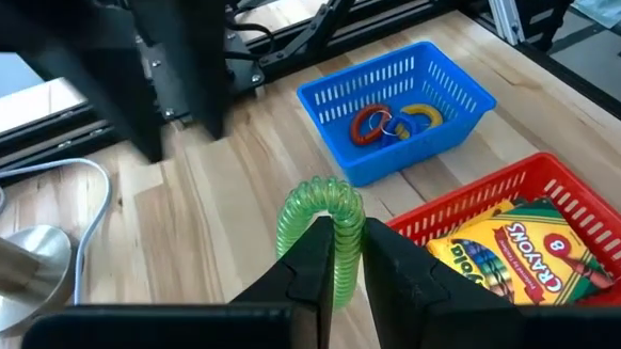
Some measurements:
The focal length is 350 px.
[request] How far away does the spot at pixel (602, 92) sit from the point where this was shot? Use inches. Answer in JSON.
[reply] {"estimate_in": 14.4}
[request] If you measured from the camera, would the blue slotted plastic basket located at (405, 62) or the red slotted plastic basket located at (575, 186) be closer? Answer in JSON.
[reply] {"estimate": "red slotted plastic basket"}
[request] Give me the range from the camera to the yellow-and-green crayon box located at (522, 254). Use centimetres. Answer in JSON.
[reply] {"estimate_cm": 23.5}
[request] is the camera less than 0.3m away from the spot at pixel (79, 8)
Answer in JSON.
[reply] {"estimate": true}
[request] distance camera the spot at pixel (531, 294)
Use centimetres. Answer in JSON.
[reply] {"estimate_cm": 22.2}
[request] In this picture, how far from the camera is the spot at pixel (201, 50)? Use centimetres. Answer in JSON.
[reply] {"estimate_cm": 12.3}
